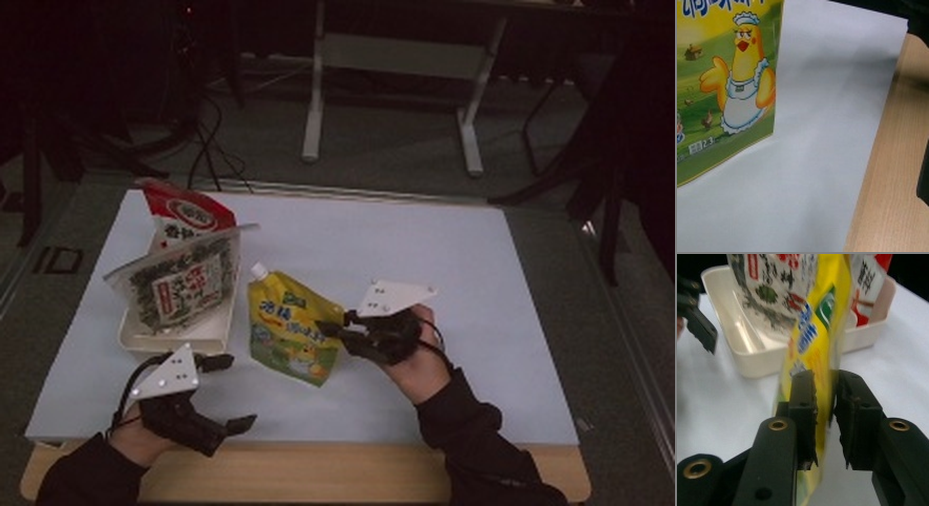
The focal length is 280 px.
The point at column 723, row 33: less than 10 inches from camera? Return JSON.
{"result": true}
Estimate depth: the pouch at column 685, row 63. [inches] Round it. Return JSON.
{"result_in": 6}
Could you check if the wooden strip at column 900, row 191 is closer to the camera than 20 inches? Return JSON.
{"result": true}
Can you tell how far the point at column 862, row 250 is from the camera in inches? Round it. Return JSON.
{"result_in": 8}
